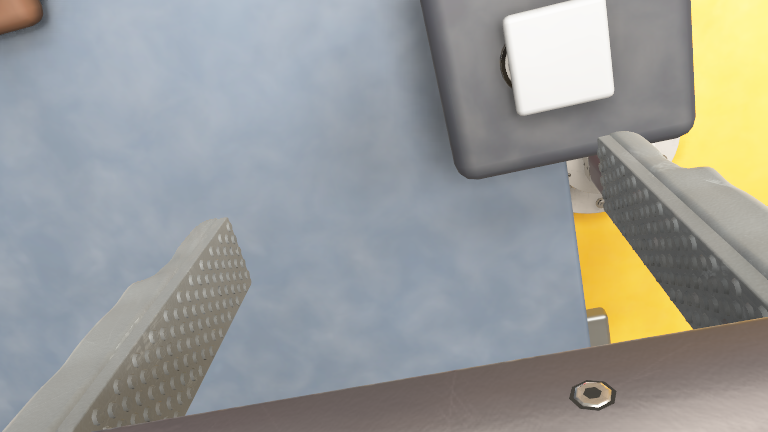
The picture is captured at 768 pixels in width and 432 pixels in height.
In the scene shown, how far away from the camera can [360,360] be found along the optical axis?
59.8 cm

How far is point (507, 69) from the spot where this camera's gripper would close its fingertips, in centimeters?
22.4

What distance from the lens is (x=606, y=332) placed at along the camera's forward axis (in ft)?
3.167

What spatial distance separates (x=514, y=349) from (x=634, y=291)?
42.66 inches

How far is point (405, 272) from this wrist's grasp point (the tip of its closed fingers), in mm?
373

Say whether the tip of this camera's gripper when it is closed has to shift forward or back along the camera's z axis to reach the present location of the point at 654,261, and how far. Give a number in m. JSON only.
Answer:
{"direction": "back", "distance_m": 0.046}

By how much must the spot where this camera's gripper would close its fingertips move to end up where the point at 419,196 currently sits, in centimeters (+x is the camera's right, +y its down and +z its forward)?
(2.1, -1.6, 33.8)

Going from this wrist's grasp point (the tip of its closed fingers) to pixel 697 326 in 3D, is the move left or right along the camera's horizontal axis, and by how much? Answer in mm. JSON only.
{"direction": "right", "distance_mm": 53}

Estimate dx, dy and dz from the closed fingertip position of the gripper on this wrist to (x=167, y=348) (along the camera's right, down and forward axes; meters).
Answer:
(-0.058, 0.030, -0.048)

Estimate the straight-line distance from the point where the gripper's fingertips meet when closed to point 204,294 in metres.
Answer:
0.065

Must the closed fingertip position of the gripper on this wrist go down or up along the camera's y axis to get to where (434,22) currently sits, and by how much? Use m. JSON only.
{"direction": "up", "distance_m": 0.118}

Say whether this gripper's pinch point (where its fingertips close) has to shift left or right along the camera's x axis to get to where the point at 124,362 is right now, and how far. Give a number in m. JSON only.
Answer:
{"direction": "left", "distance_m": 0.060}

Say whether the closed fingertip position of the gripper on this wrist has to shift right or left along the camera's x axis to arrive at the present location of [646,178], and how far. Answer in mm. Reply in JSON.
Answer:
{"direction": "right", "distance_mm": 51}

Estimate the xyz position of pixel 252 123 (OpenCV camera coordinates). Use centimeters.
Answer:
(-10.8, -7.6, 50.4)

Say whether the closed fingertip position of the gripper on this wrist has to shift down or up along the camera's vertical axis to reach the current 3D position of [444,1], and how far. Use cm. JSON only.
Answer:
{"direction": "up", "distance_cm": 12.8}

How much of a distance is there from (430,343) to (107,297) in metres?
0.310

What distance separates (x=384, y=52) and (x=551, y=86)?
15.2cm

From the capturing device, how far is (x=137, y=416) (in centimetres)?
12.1

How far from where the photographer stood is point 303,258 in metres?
0.554

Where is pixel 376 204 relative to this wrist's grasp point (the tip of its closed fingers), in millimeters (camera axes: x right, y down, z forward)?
(-15, -9, 343)
